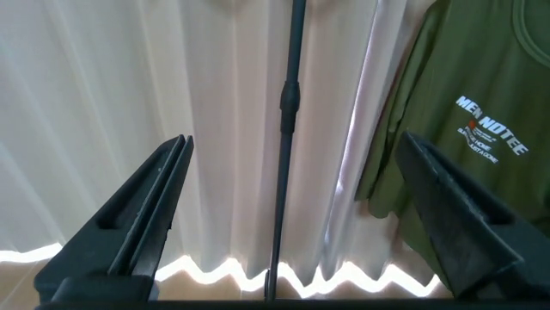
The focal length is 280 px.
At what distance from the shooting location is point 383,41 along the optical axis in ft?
1.910

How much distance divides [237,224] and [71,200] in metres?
0.546

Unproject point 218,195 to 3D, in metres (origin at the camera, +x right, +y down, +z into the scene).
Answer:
(-0.171, 0.133, 0.913)

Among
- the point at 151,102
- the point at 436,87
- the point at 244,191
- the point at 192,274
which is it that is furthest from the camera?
the point at 192,274

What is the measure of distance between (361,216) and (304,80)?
480 millimetres

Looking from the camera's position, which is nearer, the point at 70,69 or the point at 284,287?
the point at 70,69

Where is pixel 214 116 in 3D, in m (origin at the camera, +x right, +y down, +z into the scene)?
(-0.150, -0.098, 0.740)

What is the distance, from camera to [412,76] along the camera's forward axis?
2.071ft

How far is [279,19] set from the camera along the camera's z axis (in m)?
0.588

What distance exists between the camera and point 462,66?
0.532 metres

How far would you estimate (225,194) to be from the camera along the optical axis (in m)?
0.925

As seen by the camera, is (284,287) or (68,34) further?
(284,287)

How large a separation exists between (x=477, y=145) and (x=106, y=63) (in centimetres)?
80.1

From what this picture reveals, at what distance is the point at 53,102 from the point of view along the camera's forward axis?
0.712 m

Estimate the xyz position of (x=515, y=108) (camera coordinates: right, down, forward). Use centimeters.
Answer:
(40.7, -7.7, 47.2)

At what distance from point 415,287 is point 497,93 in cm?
87.2

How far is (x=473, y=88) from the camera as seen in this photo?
0.524 metres

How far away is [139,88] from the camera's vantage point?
0.707 meters

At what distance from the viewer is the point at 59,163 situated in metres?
0.826

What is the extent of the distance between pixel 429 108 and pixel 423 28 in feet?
0.537

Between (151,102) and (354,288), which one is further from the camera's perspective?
(354,288)

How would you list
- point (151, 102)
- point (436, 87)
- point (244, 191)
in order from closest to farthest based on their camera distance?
point (436, 87) → point (151, 102) → point (244, 191)

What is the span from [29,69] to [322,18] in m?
0.684
